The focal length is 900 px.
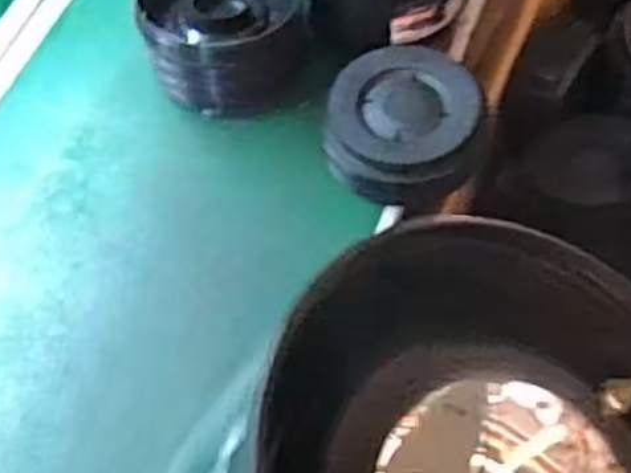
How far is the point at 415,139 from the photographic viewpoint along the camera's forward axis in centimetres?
64.0

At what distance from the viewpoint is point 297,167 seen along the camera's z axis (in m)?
0.683

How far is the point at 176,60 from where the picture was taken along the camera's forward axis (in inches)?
27.07

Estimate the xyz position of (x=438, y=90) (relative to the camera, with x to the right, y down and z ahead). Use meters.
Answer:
(0.092, -0.110, 0.662)

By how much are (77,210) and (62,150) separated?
0.053 m

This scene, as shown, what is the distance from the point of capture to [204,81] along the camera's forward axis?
2.274 ft

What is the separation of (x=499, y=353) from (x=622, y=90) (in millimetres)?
593

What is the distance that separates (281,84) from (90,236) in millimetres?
189

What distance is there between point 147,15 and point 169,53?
0.032 metres

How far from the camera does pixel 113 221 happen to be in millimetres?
671

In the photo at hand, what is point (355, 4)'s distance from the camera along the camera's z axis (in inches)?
26.81

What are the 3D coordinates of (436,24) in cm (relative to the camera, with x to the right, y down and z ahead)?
(9.5, -16.6, 69.0)

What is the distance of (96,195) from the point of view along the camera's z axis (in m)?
0.678

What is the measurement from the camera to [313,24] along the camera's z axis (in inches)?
27.56

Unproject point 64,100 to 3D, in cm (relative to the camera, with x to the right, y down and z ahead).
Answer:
(-19.9, -10.9, 71.8)

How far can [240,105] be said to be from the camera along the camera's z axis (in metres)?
0.708

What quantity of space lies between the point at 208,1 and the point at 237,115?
0.090 m
